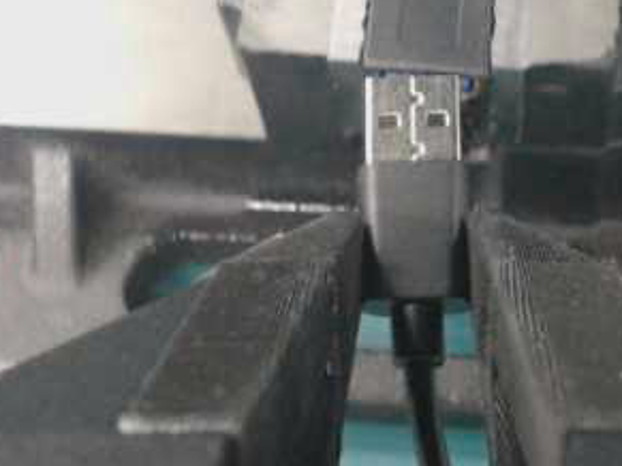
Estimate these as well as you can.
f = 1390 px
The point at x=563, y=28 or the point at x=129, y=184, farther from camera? The point at x=129, y=184.
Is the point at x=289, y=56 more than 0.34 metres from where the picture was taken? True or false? False.
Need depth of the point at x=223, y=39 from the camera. 0.245 metres.
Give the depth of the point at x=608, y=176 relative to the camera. 0.223 metres.
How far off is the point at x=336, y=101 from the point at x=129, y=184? 0.054 metres.
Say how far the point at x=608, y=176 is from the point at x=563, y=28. 0.033 metres.
